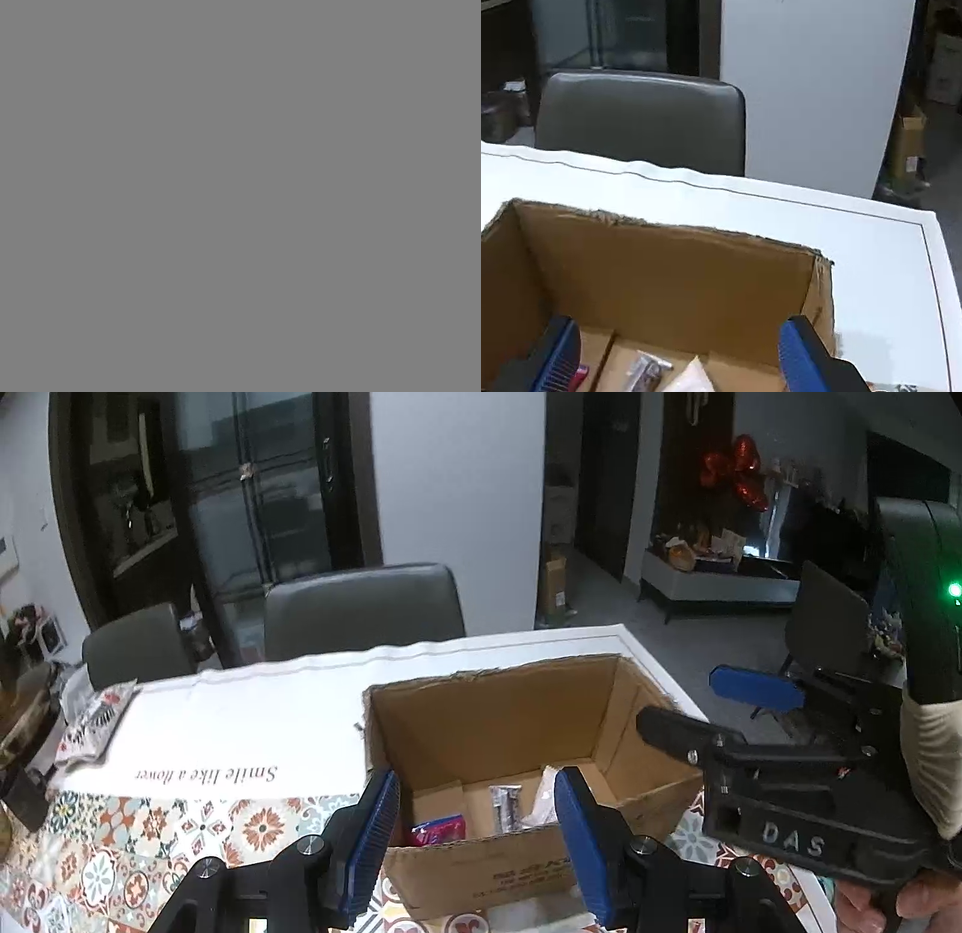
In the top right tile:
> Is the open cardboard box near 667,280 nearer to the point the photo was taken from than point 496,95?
yes
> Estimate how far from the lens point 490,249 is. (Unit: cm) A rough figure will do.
The depth is 25 centimeters.
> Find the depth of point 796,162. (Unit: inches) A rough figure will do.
About 57 inches.
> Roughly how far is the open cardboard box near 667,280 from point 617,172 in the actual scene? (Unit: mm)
Straight line: 341 millimeters.
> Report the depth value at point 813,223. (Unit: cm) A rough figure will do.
Close to 52 centimeters.
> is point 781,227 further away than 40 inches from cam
no
